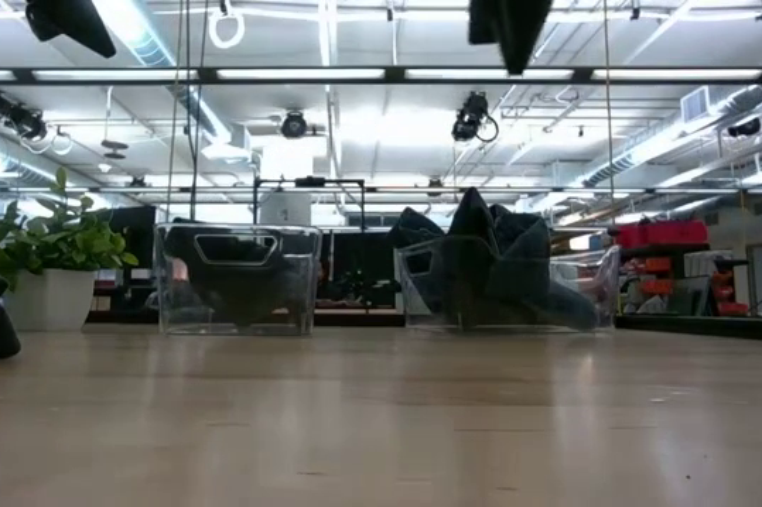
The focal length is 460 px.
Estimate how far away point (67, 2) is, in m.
0.400
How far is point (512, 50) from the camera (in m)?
0.315
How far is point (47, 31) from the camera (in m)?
0.482
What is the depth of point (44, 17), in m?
0.417
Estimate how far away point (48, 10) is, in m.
0.398
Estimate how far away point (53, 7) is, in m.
0.392
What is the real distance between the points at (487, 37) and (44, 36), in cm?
43.7
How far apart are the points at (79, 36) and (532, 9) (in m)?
0.382
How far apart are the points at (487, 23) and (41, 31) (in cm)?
43.2
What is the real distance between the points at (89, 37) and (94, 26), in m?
0.011
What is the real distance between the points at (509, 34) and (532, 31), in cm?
3.5
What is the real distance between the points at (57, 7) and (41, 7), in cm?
3.3
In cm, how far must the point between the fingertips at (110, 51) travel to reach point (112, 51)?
0.2
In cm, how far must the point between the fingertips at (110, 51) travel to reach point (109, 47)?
0.6
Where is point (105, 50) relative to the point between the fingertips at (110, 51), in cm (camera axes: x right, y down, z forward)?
-0.2, 0.2, -0.7
